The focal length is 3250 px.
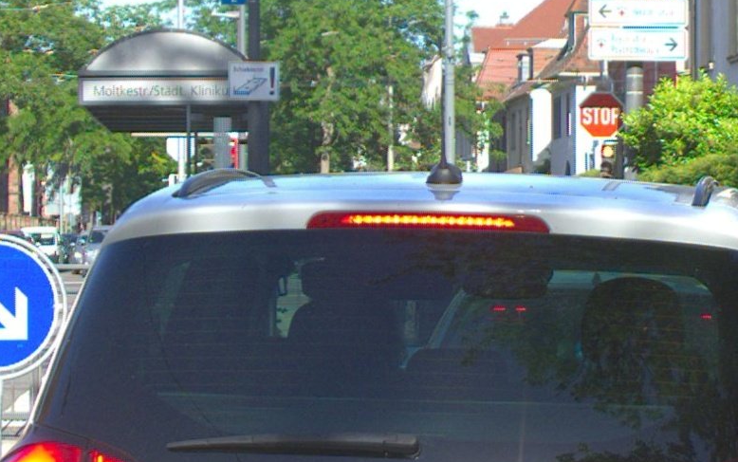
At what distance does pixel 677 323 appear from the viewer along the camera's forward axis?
19.4 ft

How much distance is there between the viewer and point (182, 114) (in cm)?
3551

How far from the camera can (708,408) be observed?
5.98 metres

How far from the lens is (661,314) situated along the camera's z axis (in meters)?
5.92

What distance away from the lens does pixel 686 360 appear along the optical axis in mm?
5923
